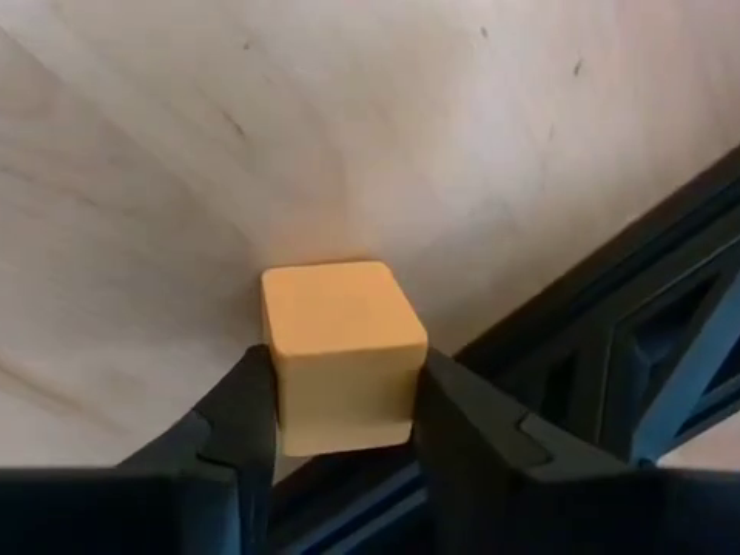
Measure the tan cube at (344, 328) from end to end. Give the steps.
Actual size: about 3.9 cm
Edge pixels: (337, 264), (359, 448)
Apparent size = sqrt((359 - 337)^2 + (448 - 264)^2) = 185 px
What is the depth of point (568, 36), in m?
0.10
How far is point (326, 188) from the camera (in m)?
0.10
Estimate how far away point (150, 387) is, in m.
0.13
